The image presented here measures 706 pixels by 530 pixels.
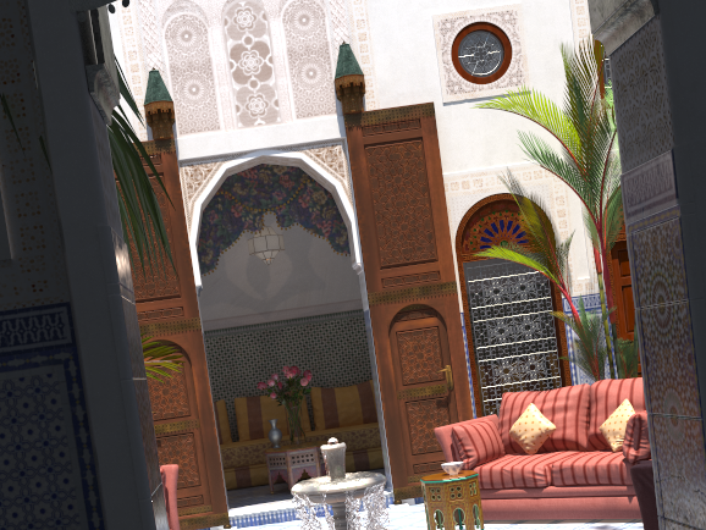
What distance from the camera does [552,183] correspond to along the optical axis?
23.6ft

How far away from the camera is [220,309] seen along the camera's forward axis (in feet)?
30.2

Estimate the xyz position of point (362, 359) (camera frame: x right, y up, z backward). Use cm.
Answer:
(8, -81, -928)

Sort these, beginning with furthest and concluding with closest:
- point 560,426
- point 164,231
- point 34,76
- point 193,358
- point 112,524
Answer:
point 193,358 → point 560,426 → point 164,231 → point 34,76 → point 112,524

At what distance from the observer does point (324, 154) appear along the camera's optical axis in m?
7.07

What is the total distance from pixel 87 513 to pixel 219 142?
195 inches

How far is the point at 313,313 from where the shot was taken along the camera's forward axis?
9.27 m

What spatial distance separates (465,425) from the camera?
5940 millimetres

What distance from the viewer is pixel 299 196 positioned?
731 cm

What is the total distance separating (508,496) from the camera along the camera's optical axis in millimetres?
5713

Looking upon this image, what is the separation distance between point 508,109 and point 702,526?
4.64m

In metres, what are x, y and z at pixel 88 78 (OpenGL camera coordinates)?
(-0.50, 0.34, -2.06)

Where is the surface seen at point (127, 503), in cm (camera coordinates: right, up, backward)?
(-43, -45, -197)

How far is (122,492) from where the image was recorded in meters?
1.97

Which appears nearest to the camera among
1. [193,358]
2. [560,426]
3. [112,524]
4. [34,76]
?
[112,524]

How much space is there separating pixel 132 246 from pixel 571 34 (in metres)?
3.10

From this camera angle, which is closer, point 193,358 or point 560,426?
point 560,426

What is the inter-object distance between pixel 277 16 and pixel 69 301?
511cm

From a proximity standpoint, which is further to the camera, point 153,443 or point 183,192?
point 183,192

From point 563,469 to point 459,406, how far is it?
1482mm

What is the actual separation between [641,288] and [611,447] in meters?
3.43

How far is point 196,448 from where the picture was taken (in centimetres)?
673
